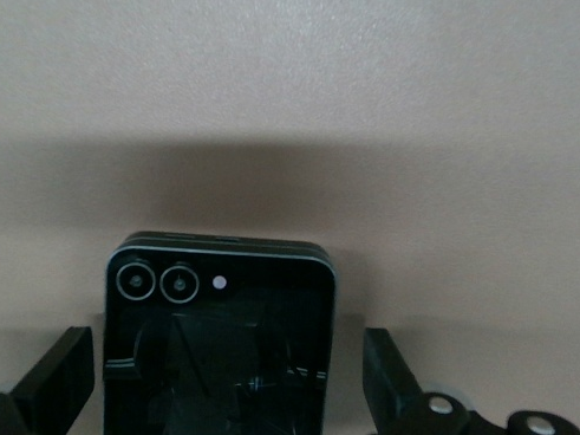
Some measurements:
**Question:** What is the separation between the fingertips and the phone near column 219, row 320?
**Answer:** 0.036 m

